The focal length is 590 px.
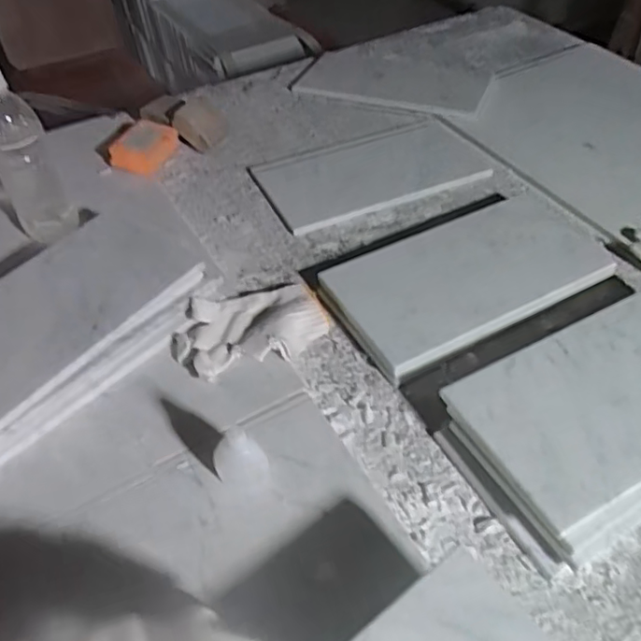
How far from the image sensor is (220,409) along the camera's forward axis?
57.5cm

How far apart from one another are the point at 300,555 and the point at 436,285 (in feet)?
1.064

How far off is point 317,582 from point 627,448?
28.1 centimetres

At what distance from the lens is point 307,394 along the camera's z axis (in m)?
0.588

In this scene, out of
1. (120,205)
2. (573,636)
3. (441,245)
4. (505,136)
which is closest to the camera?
(573,636)

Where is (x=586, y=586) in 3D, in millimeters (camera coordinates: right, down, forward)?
(212, 212, 473)

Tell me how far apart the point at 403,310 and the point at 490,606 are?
322mm

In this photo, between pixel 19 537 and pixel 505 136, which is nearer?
pixel 19 537

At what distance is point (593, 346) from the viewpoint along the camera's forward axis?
1.874 feet

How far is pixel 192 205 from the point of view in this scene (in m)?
0.799

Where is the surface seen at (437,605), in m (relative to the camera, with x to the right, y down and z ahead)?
(0.074, 0.180, 0.376)

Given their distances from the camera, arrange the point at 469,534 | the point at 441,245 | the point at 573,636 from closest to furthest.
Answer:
the point at 573,636, the point at 469,534, the point at 441,245

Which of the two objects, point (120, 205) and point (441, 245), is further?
point (120, 205)

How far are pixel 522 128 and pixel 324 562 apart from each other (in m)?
0.739

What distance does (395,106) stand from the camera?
0.971 m

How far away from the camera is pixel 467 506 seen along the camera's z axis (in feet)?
1.690

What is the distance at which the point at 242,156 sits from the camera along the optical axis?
34.91 inches

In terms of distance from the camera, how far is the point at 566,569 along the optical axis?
47.7cm

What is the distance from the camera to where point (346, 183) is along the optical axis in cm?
81.3

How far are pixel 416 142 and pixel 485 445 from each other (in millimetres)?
536

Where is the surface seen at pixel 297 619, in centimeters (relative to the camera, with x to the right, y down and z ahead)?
(-1.7, 21.7, 42.9)

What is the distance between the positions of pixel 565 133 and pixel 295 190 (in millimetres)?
441

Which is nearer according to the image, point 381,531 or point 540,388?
point 381,531
